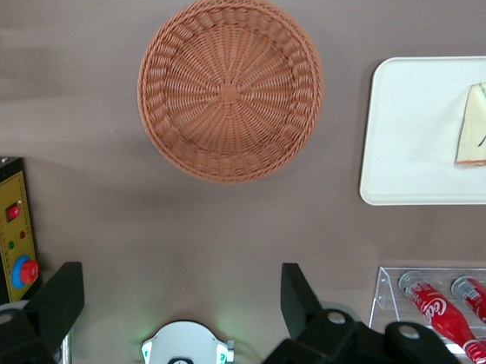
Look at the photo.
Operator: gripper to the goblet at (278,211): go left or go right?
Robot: Not in frame.
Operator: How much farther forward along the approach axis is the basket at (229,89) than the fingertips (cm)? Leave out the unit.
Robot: 43.1
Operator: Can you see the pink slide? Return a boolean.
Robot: False
